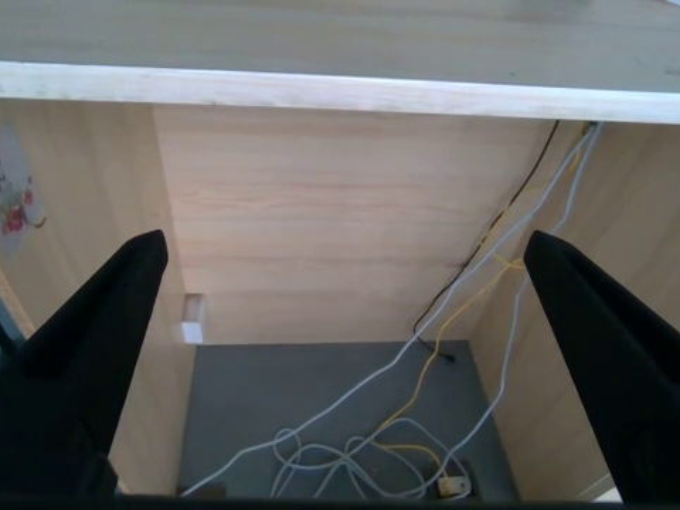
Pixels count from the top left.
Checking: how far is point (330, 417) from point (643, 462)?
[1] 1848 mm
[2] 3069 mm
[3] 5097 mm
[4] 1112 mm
[4]

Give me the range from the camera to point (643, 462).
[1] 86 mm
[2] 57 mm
[1]

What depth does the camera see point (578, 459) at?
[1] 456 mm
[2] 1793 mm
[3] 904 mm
[3]

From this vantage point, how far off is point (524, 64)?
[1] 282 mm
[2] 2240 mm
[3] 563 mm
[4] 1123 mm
[1]

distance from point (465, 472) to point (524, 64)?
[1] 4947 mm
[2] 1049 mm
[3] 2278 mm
[2]

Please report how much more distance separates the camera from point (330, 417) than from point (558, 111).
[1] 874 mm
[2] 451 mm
[1]

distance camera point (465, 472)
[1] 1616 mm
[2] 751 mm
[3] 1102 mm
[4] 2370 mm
[3]

